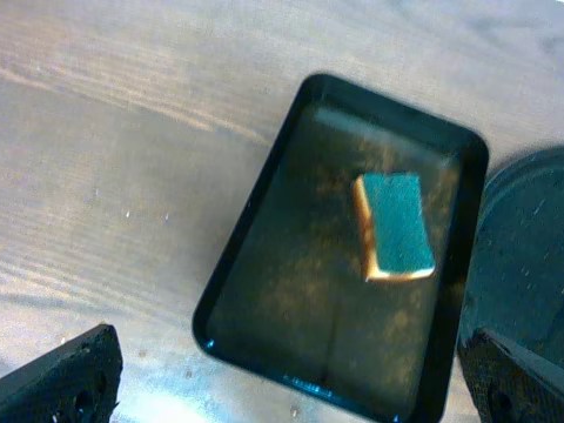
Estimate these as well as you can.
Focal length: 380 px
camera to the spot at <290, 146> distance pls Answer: 36.5 cm.
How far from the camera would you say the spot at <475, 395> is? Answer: 9.0 cm.
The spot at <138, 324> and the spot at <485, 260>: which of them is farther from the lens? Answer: The spot at <485, 260>.
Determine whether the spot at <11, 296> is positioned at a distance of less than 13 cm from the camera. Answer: No.
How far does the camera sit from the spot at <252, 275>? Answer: 31.6 cm.
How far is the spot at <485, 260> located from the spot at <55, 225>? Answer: 37.6 cm.
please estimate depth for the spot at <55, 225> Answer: 31.7 cm.
